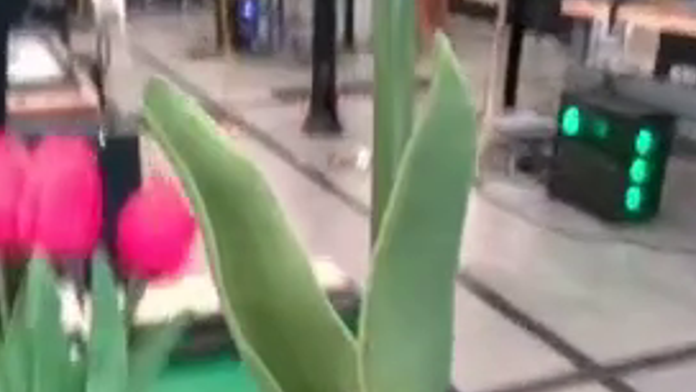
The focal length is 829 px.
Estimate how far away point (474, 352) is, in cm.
248.3
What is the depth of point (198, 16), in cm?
573.5
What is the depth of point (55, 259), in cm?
32.1
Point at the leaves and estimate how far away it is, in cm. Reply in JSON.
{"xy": [305, 311], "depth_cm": 11.4}
